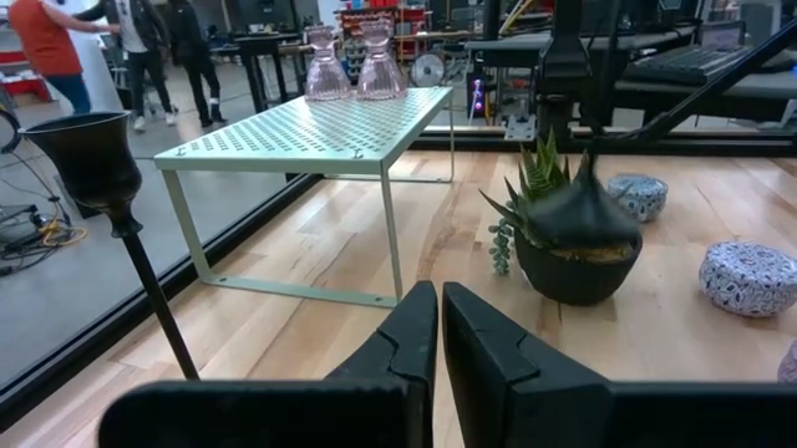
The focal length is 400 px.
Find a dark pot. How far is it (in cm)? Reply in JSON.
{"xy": [577, 281], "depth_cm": 33.0}
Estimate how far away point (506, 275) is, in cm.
40.1
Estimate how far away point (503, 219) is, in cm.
39.8
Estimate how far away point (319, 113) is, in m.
0.469
